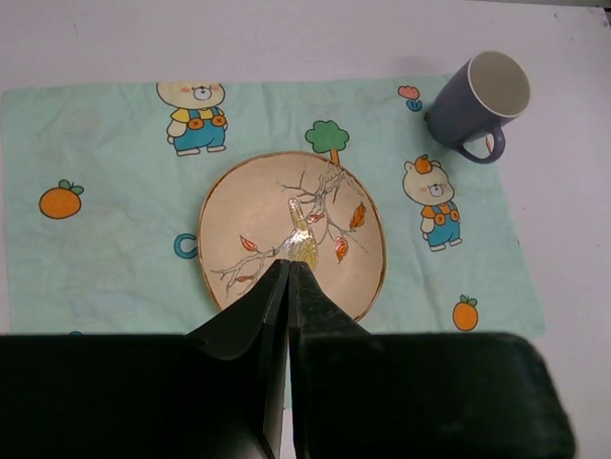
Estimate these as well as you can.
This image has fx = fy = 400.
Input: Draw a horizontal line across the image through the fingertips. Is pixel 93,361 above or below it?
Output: below
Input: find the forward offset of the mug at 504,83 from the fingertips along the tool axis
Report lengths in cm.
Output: 32.0 centimeters
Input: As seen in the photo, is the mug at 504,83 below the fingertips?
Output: no
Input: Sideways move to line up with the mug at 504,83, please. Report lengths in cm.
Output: right 23.3 centimeters
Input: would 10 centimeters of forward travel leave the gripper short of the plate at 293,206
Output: yes
